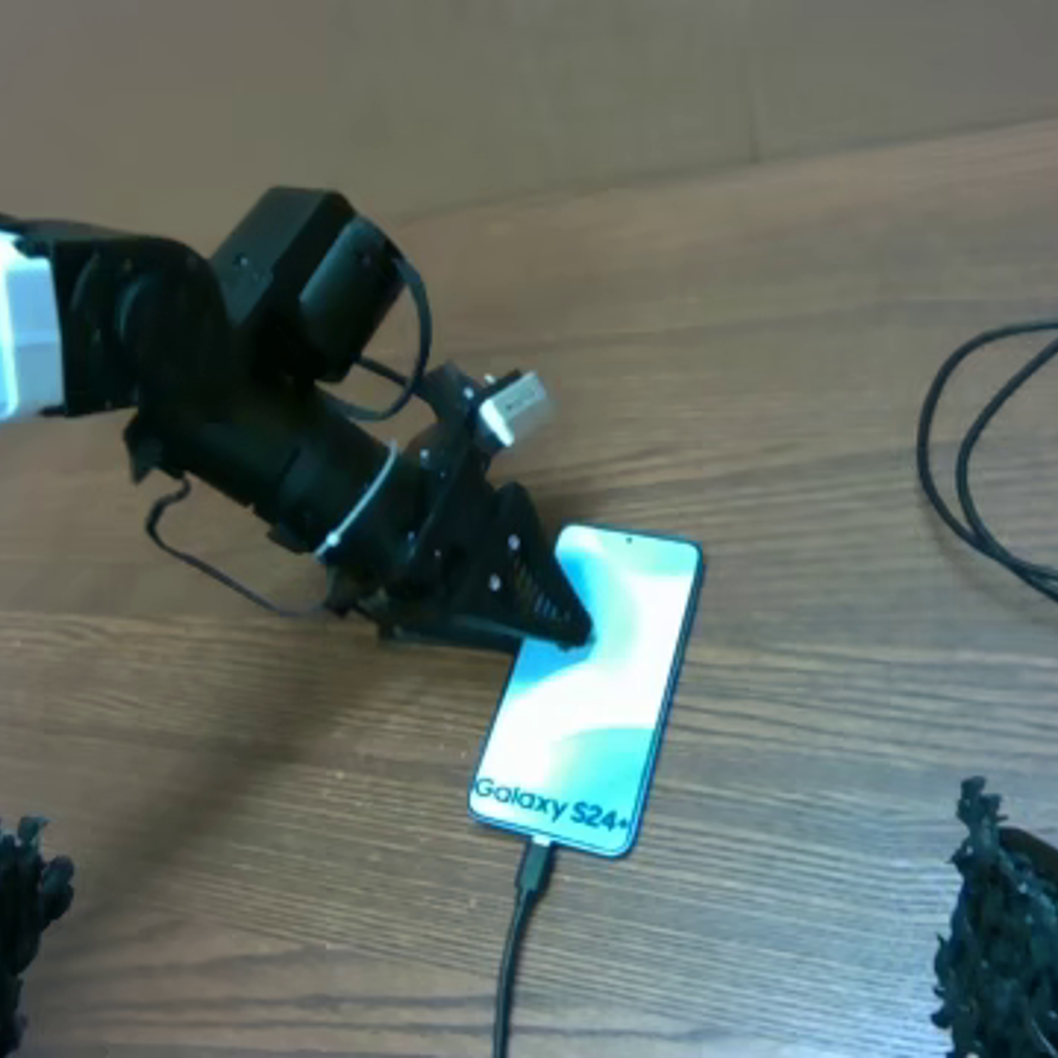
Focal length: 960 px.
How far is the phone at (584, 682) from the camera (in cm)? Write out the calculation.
Physical size ≈ 7.9 cm
Opposite edges: (512, 664), (668, 704)
Size in the image = sqrt((668 - 512)^2 + (704 - 664)^2) = 161 px
Distance from the camera = focal length * physical size / size in the image = 960 * 7.9 / 161 = 47.1 cm
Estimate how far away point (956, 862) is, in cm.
35.4
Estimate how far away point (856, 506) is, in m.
0.464
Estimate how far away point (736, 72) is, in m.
0.610
